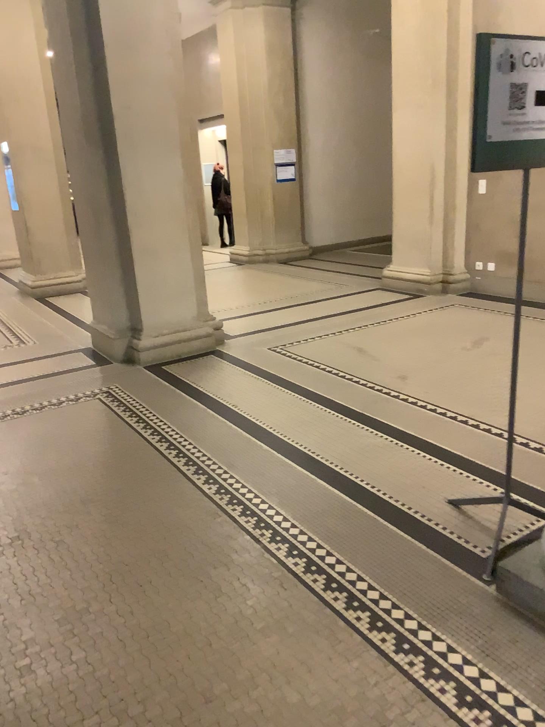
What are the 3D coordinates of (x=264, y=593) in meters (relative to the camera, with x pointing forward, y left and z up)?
(2.18, 0.03, -0.86)

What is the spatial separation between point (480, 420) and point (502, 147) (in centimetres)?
184

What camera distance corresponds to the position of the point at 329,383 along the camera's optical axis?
168 inches

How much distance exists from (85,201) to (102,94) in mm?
846

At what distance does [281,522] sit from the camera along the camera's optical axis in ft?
8.63

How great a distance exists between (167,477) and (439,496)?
1352 mm

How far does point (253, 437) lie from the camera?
350 cm

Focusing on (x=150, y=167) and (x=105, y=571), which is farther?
(x=150, y=167)

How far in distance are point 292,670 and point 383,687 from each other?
0.27 m

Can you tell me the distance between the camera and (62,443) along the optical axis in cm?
359

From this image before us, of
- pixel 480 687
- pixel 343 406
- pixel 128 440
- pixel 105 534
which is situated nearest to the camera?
pixel 480 687

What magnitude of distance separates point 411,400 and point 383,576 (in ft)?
5.78

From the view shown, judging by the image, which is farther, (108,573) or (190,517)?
(190,517)

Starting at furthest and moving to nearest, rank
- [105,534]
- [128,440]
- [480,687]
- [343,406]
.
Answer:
[343,406], [128,440], [105,534], [480,687]

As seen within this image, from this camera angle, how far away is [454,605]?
2066 millimetres

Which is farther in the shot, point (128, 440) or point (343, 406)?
point (343, 406)

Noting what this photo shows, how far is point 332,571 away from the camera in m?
2.28

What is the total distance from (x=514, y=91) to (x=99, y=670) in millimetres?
2269

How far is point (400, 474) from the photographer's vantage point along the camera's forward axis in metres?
2.95

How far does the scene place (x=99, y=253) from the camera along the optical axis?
4996 millimetres

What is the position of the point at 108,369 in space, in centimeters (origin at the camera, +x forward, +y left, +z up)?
(493, 134, -11)

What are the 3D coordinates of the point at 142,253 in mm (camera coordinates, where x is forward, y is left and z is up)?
(4969, 1067, 847)

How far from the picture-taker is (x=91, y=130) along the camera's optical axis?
481cm
